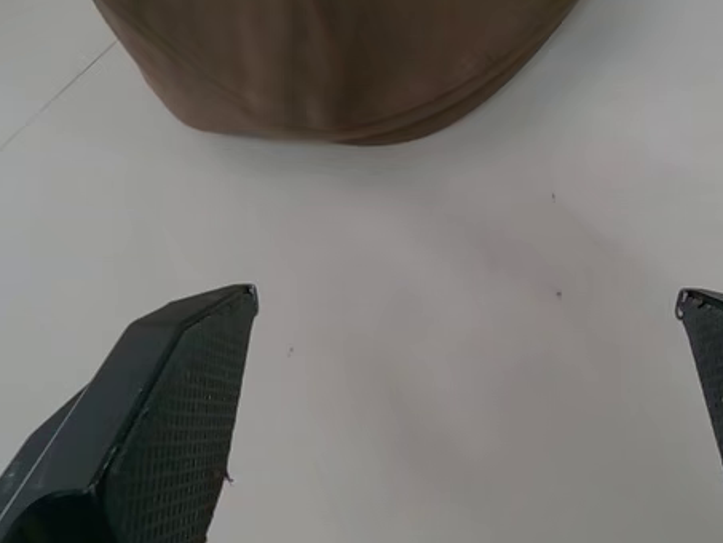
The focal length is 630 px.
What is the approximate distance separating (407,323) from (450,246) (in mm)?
26

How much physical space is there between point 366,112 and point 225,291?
0.368ft

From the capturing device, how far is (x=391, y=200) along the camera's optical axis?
0.644ft

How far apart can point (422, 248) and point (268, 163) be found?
0.067m

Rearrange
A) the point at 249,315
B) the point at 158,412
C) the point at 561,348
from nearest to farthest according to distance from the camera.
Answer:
the point at 158,412 → the point at 249,315 → the point at 561,348

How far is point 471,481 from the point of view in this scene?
0.150 metres

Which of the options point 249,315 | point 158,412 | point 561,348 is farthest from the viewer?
point 561,348

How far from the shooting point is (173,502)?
2.82 inches

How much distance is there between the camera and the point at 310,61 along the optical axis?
0.190 meters

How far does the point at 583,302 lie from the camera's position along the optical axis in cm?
16.1

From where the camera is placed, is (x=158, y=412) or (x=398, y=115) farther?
(x=398, y=115)

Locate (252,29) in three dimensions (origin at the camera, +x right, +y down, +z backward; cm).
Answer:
(-3.2, -7.2, -18.8)

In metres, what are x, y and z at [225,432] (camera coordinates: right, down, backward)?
(-0.019, 0.023, -0.092)

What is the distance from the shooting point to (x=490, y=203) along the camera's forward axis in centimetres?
18.3

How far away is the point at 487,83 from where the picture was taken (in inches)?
7.63

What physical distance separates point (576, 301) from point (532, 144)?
51mm

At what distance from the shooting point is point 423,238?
0.188m

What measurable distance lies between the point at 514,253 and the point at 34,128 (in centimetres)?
21.8

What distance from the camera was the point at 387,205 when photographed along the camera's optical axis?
0.196 meters

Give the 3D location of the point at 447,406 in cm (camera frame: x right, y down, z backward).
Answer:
(2.3, 3.5, -16.4)

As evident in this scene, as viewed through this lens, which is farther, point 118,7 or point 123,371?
point 118,7

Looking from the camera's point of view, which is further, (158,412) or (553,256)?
(553,256)
